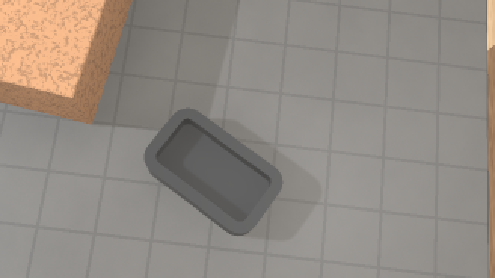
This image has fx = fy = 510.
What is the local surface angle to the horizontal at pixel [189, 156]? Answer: 0°
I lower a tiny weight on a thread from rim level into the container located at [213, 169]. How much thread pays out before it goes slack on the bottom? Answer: 12 mm
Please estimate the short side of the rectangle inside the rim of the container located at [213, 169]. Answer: 35 mm
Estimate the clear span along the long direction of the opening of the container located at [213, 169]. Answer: 71 mm
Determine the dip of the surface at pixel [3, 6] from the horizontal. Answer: 0°
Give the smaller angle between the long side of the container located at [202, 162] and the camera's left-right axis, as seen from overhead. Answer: 36°
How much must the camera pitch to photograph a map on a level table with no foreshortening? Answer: 16°
